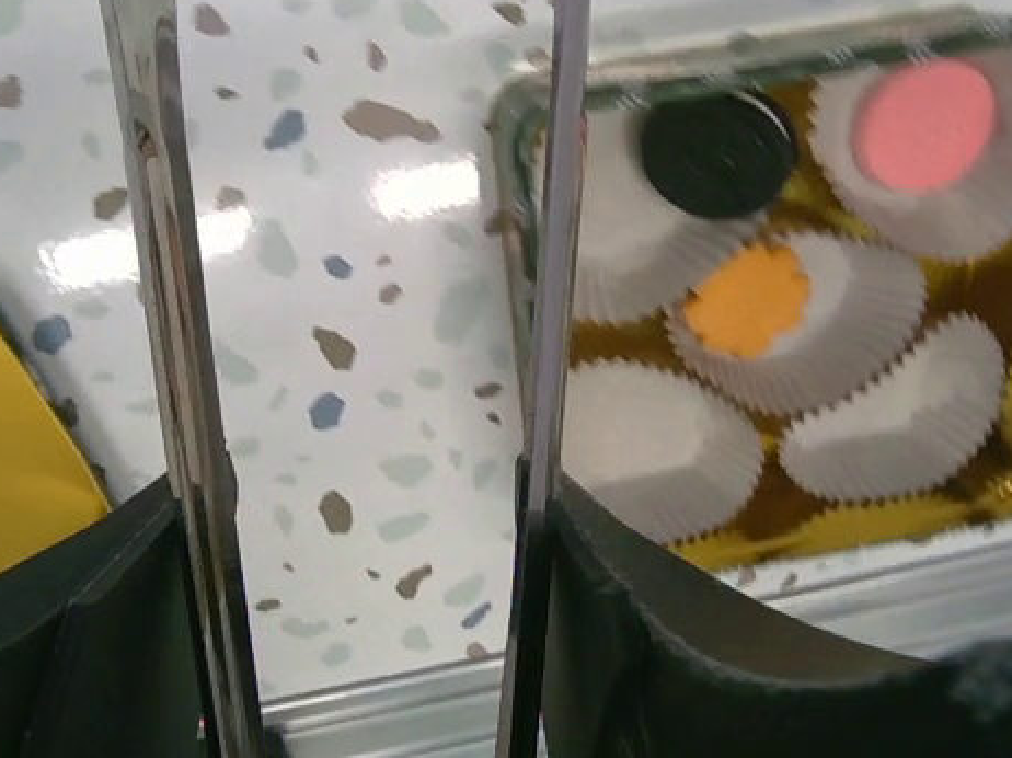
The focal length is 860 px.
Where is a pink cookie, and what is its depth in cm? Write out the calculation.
Location: (923, 132)
Edges: (857, 127), (993, 127)
Size in pixels = 993 - 857 = 136 px
True size ≈ 4.6 cm
Distance = focal length * true size / size in pixels = 860 * 4.6 / 136 = 29.1 cm
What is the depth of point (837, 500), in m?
0.32
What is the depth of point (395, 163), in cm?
28.2
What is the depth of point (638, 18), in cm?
27.0
